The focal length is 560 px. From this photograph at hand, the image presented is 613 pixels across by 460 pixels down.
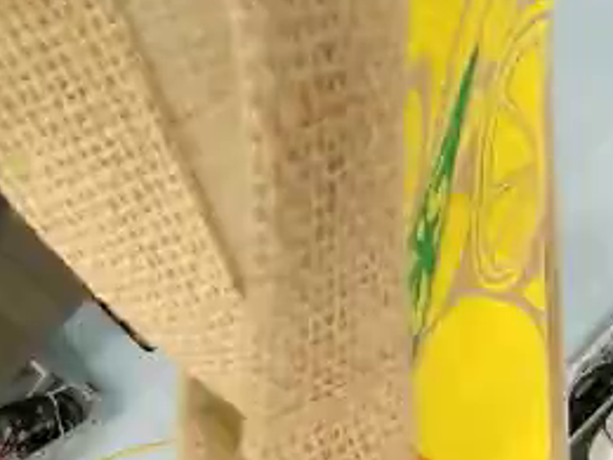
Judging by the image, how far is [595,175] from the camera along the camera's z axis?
3.361 feet

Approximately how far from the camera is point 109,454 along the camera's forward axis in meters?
1.39

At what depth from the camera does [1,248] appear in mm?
623

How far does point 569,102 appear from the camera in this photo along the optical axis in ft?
3.38

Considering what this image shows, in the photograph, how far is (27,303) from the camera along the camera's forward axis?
2.039ft

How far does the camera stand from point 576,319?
1046mm

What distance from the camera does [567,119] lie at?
1.03m

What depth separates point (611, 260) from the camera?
1.02 metres
